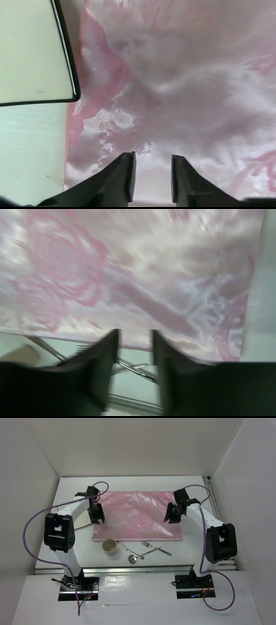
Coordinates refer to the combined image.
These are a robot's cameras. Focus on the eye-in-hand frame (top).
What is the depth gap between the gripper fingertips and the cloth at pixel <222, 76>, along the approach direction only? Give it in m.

0.050 m

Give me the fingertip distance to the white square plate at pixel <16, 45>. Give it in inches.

4.1 in

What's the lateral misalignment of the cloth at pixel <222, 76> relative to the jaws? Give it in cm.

4.7 cm to the right

